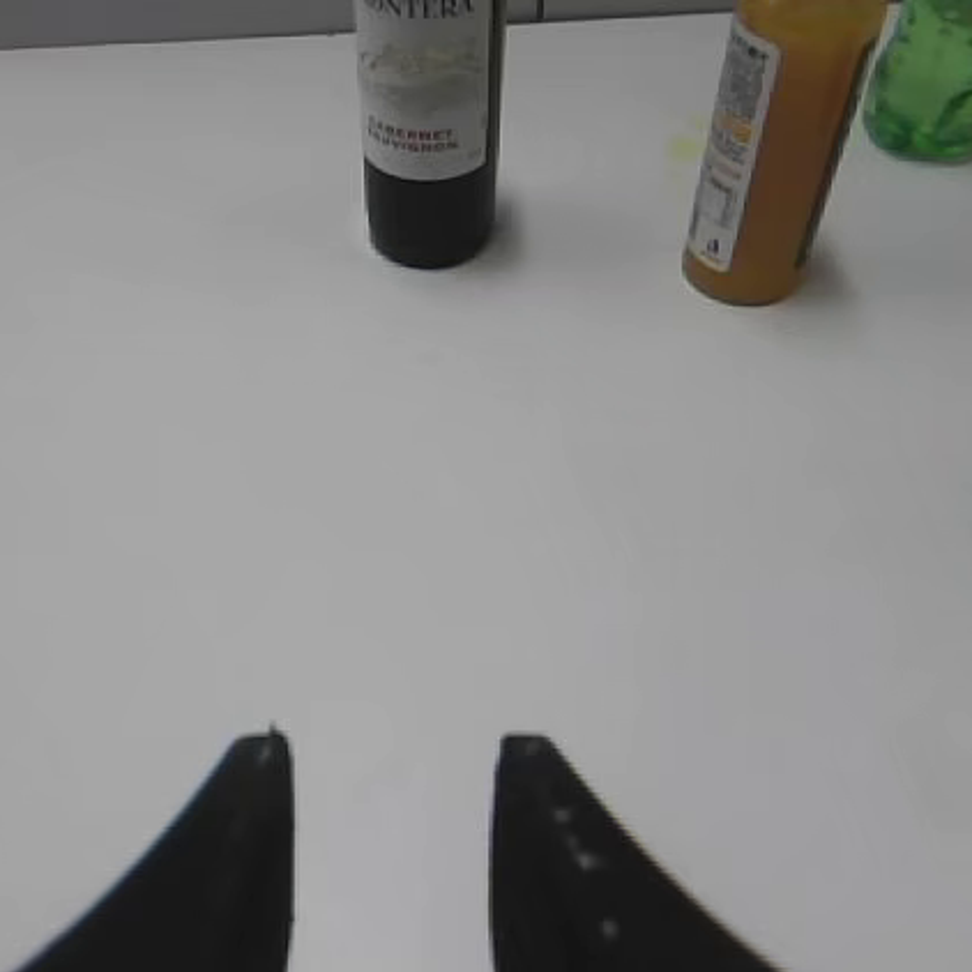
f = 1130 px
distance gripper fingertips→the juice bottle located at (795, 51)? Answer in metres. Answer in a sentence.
The gap between the jaw tips and the juice bottle located at (795, 51) is about 0.382 m.

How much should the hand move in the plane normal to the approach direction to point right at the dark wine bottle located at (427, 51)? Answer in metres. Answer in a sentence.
To center the dark wine bottle located at (427, 51) on the tool axis, the gripper moves 0.017 m right and 0.088 m up.

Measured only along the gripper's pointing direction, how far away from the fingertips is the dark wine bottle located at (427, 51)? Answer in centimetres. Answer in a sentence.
The dark wine bottle located at (427, 51) lies ahead of the gripper tips, along the gripper axis, by 36.8 cm.

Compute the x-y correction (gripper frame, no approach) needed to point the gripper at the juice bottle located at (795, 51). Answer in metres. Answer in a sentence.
To center the juice bottle located at (795, 51) on the tool axis, the gripper moves 0.148 m right and 0.086 m up.

